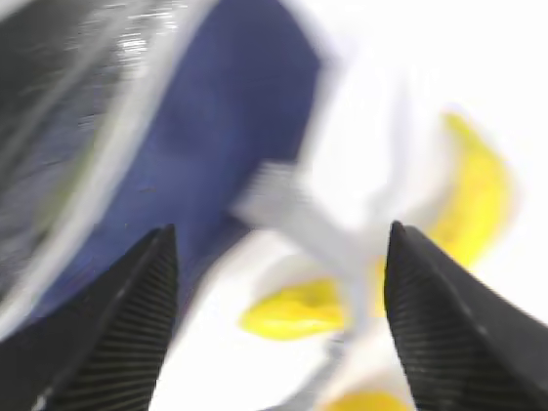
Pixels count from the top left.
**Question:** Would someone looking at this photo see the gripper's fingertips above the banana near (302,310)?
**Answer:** yes

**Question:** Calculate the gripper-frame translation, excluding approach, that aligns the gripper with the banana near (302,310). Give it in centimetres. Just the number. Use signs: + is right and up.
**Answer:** (+1.9, -16.4)

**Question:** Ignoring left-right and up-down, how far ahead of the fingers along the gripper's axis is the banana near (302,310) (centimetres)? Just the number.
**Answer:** 16.3

